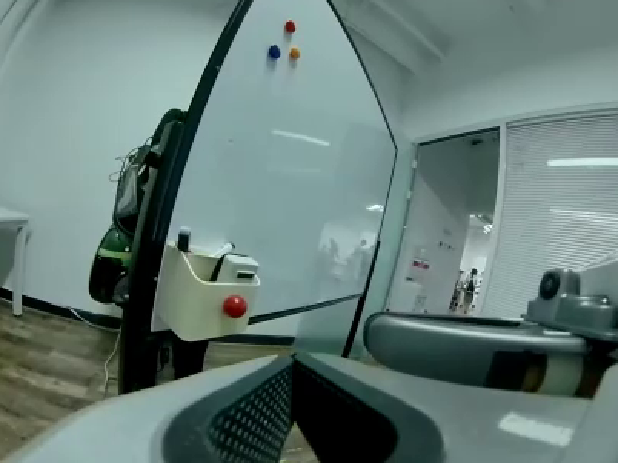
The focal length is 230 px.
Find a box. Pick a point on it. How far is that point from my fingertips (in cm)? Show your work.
Where the fingertips would meet: at (299, 351), depth ≈ 11.0 cm
Box: at (199, 293), depth ≈ 26.4 cm
Forward = object depth − fingertip depth = 26.4 − 11.0 = 15.4 cm
Right of the fingertips ≈ -10.9 cm
Down from the fingertips ≈ 0.5 cm
Straight-line distance = √(forward² + right² + down²) = √(15.4² + (-10.9)² + 0.5²) = 18.9 cm
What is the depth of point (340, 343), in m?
1.835
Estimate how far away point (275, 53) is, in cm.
37.3
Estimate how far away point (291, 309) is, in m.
0.645
